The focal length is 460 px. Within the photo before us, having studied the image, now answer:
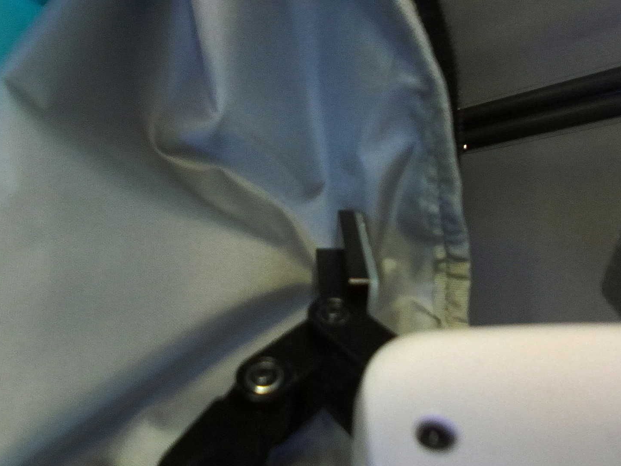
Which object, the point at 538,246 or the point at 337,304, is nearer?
the point at 337,304

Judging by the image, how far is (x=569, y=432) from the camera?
0.064 metres

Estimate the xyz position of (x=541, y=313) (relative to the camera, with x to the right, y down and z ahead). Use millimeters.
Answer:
(247, 86, 487)

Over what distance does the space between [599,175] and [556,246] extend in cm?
8.3

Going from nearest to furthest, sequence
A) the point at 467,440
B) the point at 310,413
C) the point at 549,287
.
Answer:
the point at 467,440 → the point at 310,413 → the point at 549,287

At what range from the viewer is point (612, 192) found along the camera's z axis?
18.04 inches

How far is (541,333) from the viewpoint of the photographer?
79mm

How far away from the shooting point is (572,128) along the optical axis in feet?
1.594

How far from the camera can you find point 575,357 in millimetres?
75

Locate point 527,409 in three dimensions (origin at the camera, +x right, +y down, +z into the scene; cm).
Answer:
(3.2, 2.6, 6.7)

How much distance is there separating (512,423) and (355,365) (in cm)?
3.4

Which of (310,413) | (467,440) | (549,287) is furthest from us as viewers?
(549,287)

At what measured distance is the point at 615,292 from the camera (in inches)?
5.83

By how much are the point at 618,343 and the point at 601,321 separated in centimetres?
44.8

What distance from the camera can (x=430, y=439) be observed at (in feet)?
0.214

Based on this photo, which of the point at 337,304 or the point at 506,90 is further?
the point at 506,90

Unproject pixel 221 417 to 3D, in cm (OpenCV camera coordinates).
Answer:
(-1.8, 3.6, 8.9)

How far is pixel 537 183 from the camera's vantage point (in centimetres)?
50.1

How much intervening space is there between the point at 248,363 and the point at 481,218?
1.613 ft

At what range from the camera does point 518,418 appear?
2.57 inches

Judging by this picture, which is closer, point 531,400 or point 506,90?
point 531,400

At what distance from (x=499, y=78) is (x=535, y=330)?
508mm
